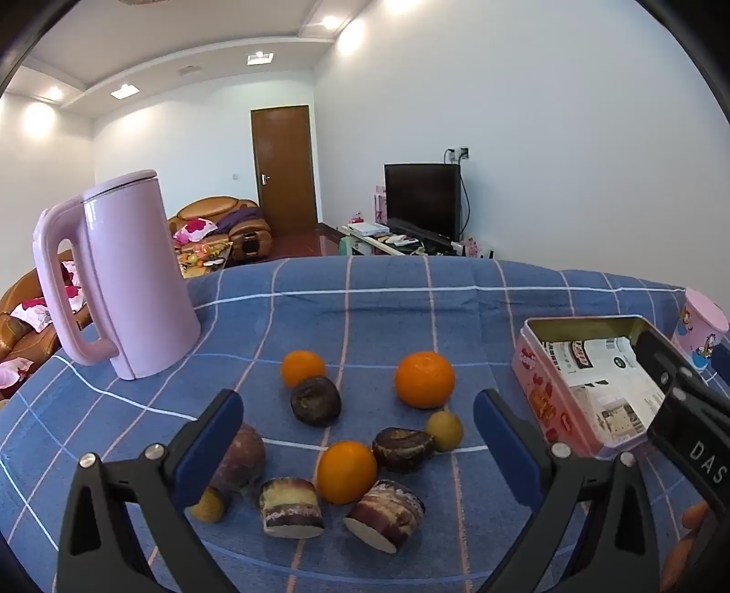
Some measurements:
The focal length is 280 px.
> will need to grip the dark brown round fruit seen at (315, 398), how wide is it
Around 3.7cm
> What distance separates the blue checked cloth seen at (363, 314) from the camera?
Around 29.8cm
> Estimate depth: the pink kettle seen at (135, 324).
Around 22.6cm
